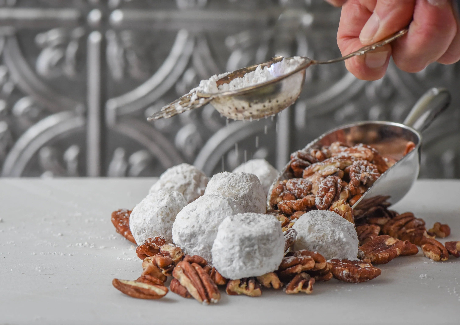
Side to side, the width of the scoop handle @ (428,108) is about 0.017 metres.
Edge to edge, the cookie coated in white sugar @ (248,245) spans 0.035 metres.
From the camera's viewpoint, the closer of the scoop handle @ (428,108) and the snowball cookie @ (202,223) is the snowball cookie.
